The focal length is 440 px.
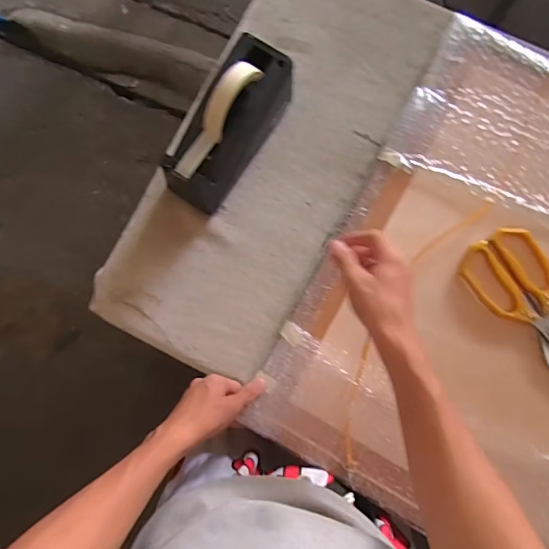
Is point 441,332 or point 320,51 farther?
point 320,51

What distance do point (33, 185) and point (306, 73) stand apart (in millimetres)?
1152

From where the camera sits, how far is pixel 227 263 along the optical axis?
588mm

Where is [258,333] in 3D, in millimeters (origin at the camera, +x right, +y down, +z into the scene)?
(-21, 76, 571)

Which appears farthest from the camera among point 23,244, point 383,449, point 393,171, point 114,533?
point 23,244

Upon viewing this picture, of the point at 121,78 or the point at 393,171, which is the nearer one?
the point at 393,171

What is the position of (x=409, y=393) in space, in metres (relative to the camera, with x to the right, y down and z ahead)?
(0.116, 0.102, 0.379)

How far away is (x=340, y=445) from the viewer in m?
0.533

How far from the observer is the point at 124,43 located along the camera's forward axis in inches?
59.60

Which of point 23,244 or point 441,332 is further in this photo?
point 23,244

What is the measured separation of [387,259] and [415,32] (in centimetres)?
39.1

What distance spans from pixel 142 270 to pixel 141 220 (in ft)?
0.236

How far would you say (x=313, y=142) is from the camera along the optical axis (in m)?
0.616

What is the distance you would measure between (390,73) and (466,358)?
0.404 meters

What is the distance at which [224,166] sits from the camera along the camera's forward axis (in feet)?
1.789

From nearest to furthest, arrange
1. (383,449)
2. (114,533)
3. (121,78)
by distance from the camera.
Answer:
(114,533), (383,449), (121,78)

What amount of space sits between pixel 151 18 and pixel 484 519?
1724 mm

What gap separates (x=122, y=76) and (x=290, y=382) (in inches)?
53.09

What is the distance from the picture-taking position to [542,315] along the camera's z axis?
0.542m

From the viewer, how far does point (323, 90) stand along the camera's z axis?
62.6 centimetres

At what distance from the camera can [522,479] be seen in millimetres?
523

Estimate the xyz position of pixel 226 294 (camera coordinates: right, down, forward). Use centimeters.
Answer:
(-6.3, 2.7, 58.2)

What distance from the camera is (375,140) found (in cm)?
61.4
